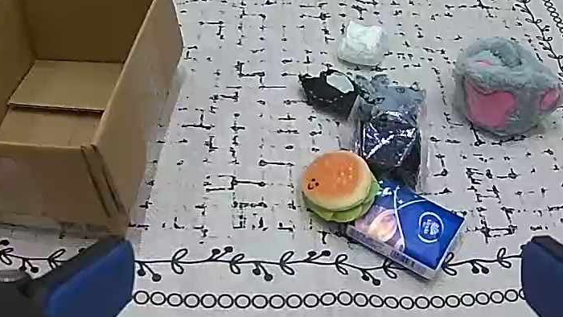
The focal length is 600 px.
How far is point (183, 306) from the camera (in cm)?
37.5
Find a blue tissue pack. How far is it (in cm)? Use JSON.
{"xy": [411, 230], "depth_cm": 41.8}
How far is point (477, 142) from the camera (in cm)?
52.7
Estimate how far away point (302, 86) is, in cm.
53.3
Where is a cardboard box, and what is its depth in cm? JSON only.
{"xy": [36, 121], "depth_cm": 47.4}
